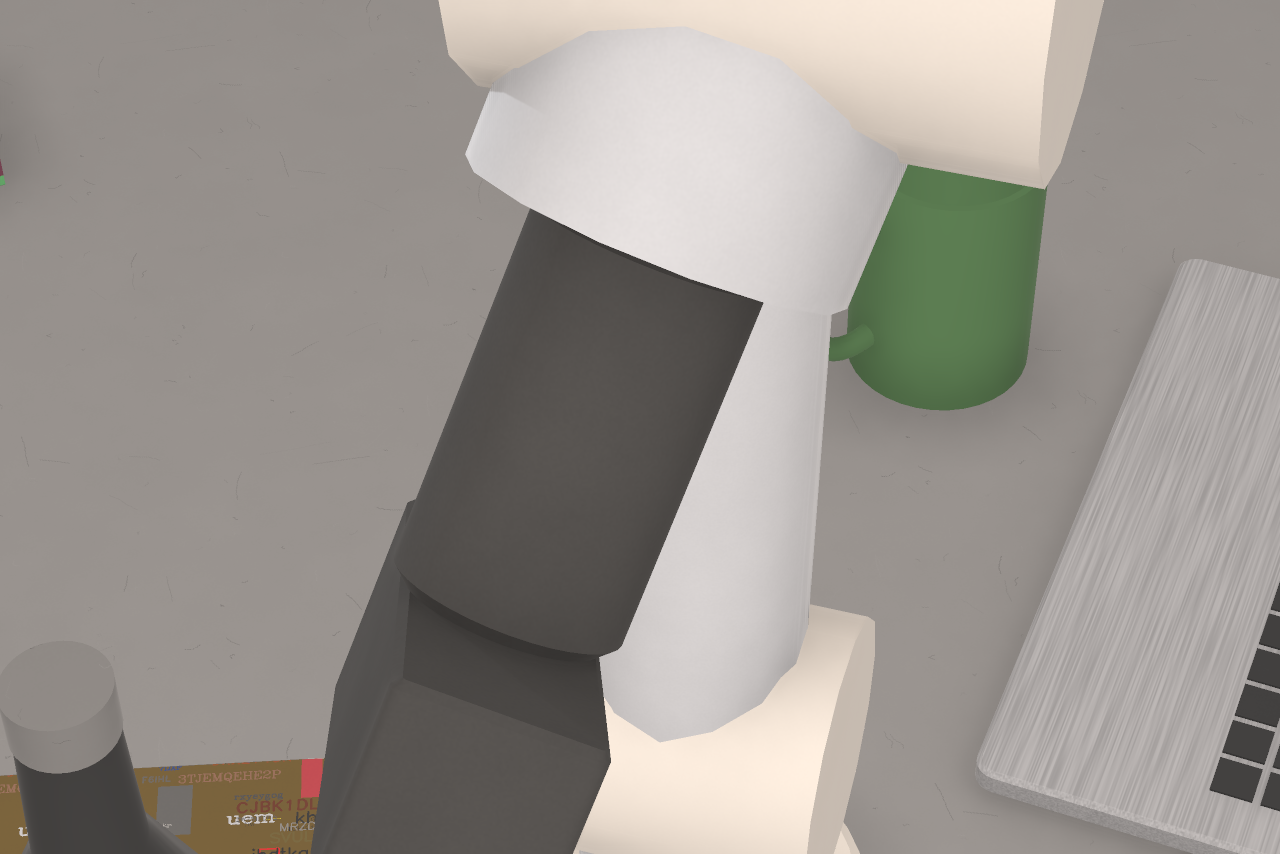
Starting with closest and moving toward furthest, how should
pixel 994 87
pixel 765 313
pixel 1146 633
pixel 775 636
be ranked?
pixel 994 87
pixel 765 313
pixel 775 636
pixel 1146 633

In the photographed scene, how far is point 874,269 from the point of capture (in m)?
1.224

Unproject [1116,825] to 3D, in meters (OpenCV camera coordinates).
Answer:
(0.175, 0.146, 1.099)

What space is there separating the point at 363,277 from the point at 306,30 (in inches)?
7.14

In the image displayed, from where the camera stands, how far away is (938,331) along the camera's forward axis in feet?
4.025

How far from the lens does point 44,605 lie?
1.185 m

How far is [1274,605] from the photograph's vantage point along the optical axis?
45.80 inches

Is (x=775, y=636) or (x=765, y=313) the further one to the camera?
(x=775, y=636)

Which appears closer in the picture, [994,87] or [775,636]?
[994,87]

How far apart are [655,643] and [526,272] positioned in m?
0.396

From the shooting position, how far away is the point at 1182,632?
1.155 m

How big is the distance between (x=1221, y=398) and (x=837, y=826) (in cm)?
33.3

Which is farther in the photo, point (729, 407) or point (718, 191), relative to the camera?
point (729, 407)

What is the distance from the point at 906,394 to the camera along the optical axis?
4.123ft

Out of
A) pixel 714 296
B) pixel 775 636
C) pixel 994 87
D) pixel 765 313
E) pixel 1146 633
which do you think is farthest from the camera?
pixel 1146 633

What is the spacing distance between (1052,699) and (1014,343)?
181mm

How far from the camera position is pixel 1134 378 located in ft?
4.121

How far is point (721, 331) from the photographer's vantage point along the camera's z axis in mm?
528

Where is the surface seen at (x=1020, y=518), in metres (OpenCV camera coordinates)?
(0.154, 0.037, 1.215)

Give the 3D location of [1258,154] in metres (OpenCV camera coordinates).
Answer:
(0.283, -0.125, 1.375)

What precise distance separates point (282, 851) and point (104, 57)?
54.7 centimetres

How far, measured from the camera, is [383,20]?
57.11 inches

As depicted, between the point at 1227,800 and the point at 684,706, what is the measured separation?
10.53 inches
